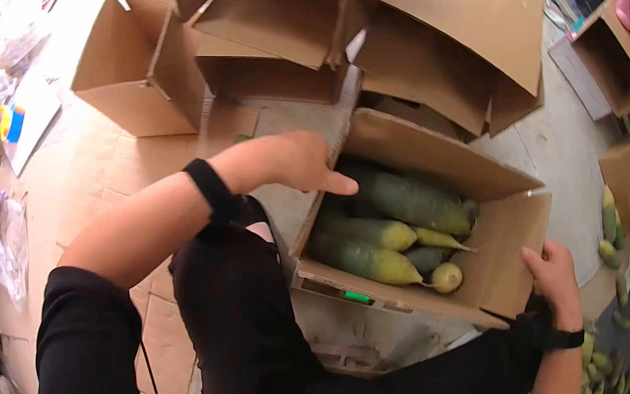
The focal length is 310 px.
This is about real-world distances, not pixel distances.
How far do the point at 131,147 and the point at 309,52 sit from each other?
0.571m

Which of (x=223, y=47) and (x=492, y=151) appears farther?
(x=492, y=151)

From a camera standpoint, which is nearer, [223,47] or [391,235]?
[391,235]

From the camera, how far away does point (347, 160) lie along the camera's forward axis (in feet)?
1.876

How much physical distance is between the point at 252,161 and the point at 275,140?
40mm

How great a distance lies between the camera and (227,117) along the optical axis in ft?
2.617

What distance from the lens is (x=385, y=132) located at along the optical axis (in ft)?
1.359

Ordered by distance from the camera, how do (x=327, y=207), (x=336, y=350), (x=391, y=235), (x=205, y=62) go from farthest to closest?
1. (x=205, y=62)
2. (x=336, y=350)
3. (x=327, y=207)
4. (x=391, y=235)

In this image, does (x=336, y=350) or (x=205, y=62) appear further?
(x=205, y=62)

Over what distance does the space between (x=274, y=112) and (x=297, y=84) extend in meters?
0.106

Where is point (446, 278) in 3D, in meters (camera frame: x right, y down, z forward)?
(0.226, 0.141, 0.488)

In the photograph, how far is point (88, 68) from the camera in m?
0.501

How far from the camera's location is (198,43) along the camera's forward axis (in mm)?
586

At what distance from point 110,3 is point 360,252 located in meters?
0.802

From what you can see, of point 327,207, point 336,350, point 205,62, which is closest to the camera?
point 327,207

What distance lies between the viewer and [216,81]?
81.2 cm

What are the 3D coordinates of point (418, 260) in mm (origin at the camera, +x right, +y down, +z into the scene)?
(185, 113, 528)

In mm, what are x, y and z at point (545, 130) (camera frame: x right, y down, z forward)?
(805, -212, 840)

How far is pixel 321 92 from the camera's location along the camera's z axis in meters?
0.812

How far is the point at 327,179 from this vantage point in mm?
328

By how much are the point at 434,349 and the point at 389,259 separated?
46.1 centimetres

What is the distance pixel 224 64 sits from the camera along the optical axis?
812 millimetres

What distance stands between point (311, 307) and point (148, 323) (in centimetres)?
45.3
